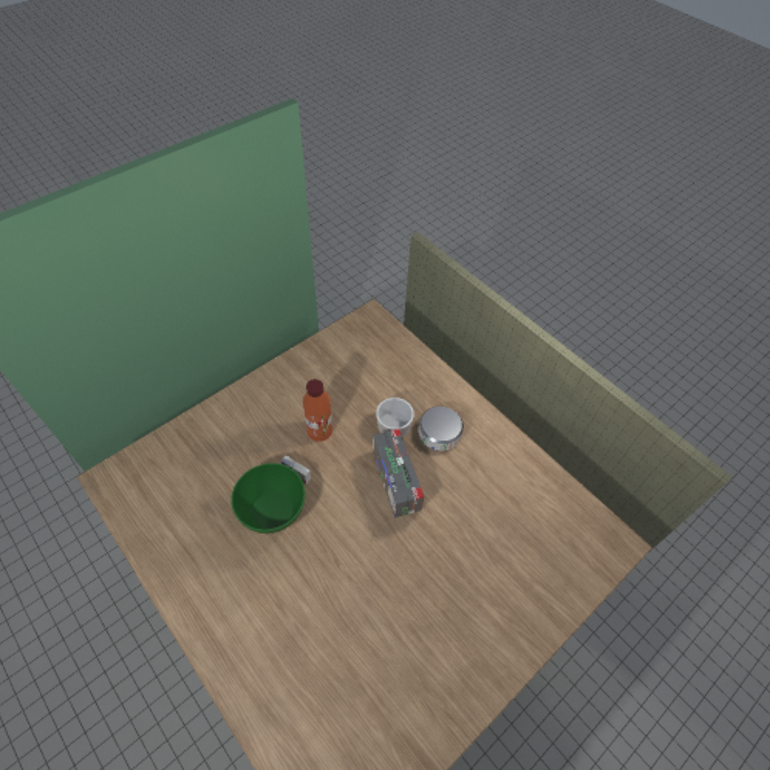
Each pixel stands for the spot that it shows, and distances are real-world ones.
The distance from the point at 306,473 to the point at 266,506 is 9.1 cm.
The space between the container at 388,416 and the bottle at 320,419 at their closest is 8.5 cm.
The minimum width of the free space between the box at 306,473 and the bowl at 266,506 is 1.7 cm.
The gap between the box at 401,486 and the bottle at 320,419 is 8.7 cm.
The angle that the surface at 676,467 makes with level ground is 90 degrees.
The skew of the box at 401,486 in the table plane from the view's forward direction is 20 degrees.
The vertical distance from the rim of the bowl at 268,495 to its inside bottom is 5.9 cm.
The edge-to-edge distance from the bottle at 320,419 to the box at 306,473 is 6.6 cm.
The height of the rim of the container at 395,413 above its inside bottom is 4.1 cm.
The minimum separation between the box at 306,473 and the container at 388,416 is 15.8 cm.
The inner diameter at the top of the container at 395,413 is 6.5 cm.
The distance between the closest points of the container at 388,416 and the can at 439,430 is 1.4 cm.
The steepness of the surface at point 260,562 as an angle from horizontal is 0 degrees.
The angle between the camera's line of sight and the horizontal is 55 degrees.
